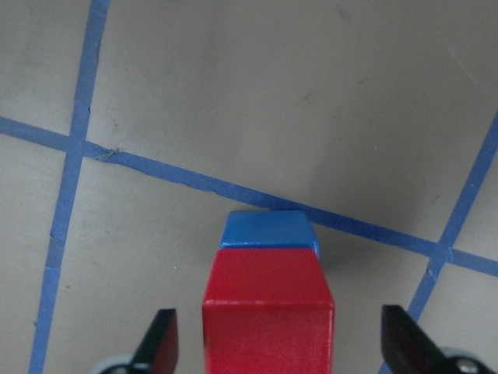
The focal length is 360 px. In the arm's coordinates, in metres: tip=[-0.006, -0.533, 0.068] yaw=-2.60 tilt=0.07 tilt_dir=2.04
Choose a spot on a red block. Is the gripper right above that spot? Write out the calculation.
Red block: at (268, 312)
Where the gripper would land: (277, 318)
Offset right in the picture ≈ -0.004 m
Offset up in the picture ≈ 0.016 m
Picture right, in the arm's axes = (cos(yaw), sin(yaw)) = (cos(-2.60), sin(-2.60)) = (-0.857, -0.516)
Picture up, in the arm's axes = (-sin(yaw), cos(yaw)) = (0.516, -0.857)
Move = offset right × picture right + offset up × picture up = -0.004 × (-0.857, -0.516) + 0.016 × (0.516, -0.857) = (0.012, -0.012) m
Target = tip + move = (-0.006, -0.533) + (0.012, -0.012) = (0.006, -0.545) m
Distance to move = √(0.012² + (-0.012)²) = 0.017 m
Lined up (within 0.02 m)? 0.017 < 0.02, so yes
